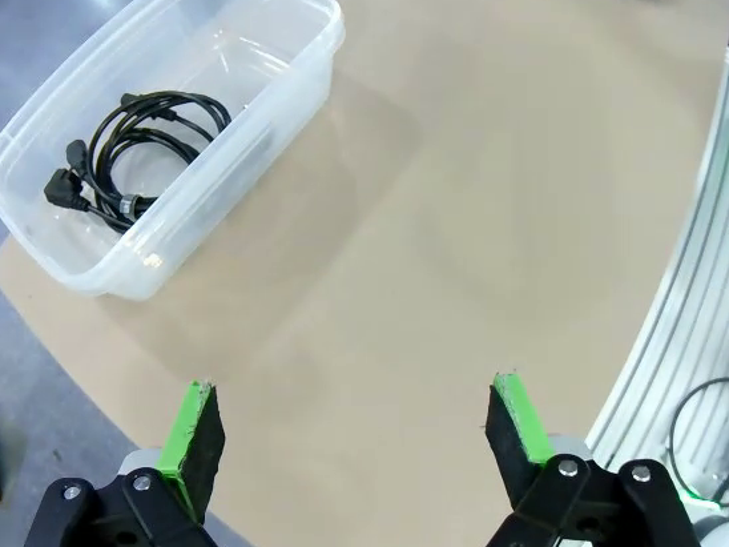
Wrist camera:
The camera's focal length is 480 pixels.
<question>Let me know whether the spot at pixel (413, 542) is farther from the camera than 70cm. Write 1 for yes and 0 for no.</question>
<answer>0</answer>
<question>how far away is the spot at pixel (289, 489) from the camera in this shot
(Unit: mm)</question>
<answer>Approximately 368mm.</answer>
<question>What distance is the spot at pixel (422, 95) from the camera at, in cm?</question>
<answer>48.4cm from the camera.</answer>
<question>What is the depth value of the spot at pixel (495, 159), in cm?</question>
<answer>Its depth is about 46.0cm.</answer>
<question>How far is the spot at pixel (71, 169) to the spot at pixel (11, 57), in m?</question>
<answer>Around 2.129m.</answer>
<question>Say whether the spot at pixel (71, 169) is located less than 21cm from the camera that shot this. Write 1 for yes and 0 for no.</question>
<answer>0</answer>
